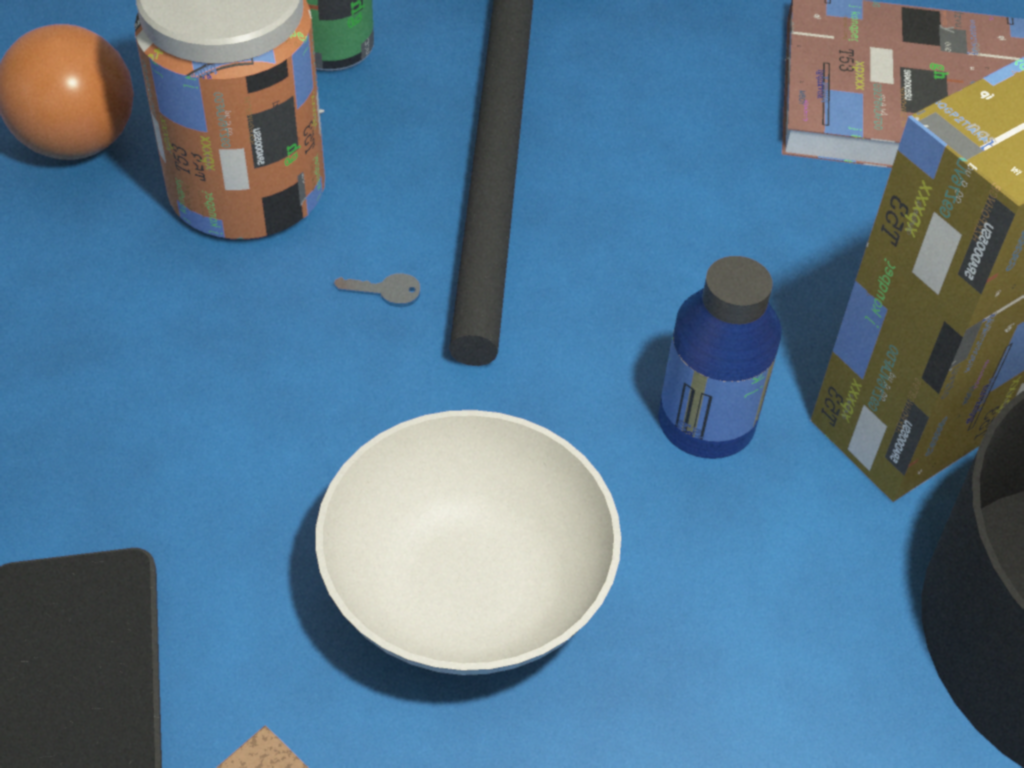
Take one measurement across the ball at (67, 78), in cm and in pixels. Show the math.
True span ~ 7.3 cm
Edges: (67, 24), (67, 159)
Apparent span = 159 - 24 = 135 px
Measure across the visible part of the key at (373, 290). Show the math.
True span ~ 4.3 cm
Edges: (338, 290), (419, 290)
Apparent span = 419 - 338 = 81 px
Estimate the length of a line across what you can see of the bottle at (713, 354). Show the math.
True span ~ 4.8 cm
Edges: (671, 346), (772, 367)
Apparent span = sqrt((772 - 671)**2 + (367 - 346)**2) = 103 px
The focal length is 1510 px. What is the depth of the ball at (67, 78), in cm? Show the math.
Distance from the camera = focal length * true span / apparent span = 1510 * 7.3 / 135 = 81.7 cm
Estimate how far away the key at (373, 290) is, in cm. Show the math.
Distance from the camera = focal length * true span / apparent span = 1510 * 4.3 / 81 = 80.2 cm
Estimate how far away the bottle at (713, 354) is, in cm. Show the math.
Distance from the camera = focal length * true span / apparent span = 1510 * 4.8 / 103 = 70.4 cm
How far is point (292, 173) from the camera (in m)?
0.799
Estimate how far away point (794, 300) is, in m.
0.814
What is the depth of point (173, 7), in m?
0.732
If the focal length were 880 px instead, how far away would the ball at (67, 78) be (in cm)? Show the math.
Distance from the camera = focal length * true span / apparent span = 880 * 7.3 / 135 = 47.6 cm
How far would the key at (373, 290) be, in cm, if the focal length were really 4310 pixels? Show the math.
Distance from the camera = focal length * true span / apparent span = 4310 * 4.3 / 81 = 228.8 cm
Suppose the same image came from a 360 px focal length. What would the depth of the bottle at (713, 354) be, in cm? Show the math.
Distance from the camera = focal length * true span / apparent span = 360 * 4.8 / 103 = 16.8 cm
